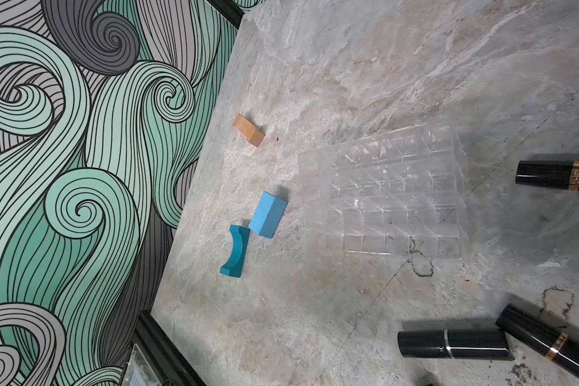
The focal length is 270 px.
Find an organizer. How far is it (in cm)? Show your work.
Position in the image: (384, 183)
Edges: (382, 133), (384, 254)
Apparent span = √((384 − 382)² + (254 − 133)²) = 121 px
Actual span ≈ 12.2 cm
Depth = focal length × actual span ÷ apparent span = 270 × 12.2 ÷ 121 = 27.2 cm
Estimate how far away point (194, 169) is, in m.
0.654
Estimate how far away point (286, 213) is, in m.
0.373
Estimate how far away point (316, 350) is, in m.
0.310
